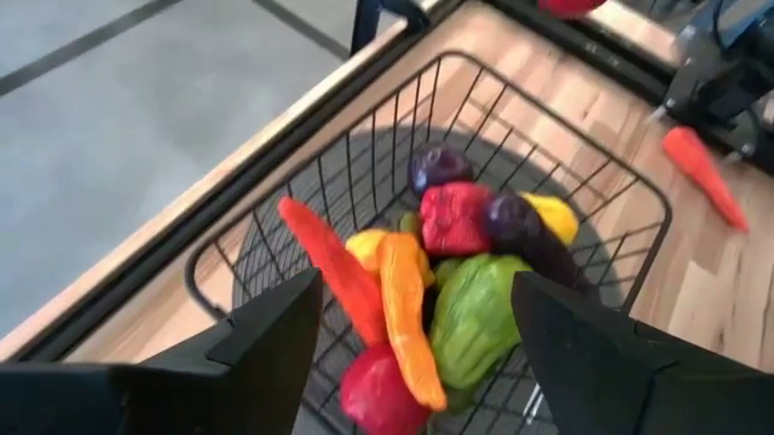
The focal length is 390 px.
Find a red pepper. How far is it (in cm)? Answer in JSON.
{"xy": [452, 207], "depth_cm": 30.9}
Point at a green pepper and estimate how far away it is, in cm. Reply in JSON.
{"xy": [474, 332], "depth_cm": 26.6}
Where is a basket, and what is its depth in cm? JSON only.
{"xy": [360, 206], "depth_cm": 39.1}
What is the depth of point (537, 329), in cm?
9.3
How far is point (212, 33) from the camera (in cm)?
165.9
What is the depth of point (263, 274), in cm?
34.4
